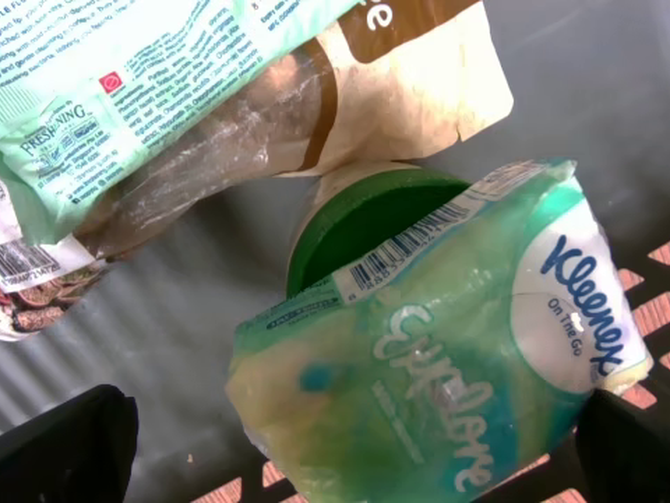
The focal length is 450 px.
Compare the depth of the green lid at x=345, y=225 and the tissue pack at x=457, y=351; which is closer to the camera? The tissue pack.
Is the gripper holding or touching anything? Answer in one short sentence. It isn't clearly holding anything, though its right finger is right by the corner of the Kleenex pack.
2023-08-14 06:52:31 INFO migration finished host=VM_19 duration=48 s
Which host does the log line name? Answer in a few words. VM_19
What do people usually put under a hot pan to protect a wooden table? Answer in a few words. A trivet or heatproof mat
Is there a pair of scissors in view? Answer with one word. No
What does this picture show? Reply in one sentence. A green Kleenex On The Go pack, a round green-rimmed object and several other packets lie in a dark container, with black gripper fingers at the lower edges.
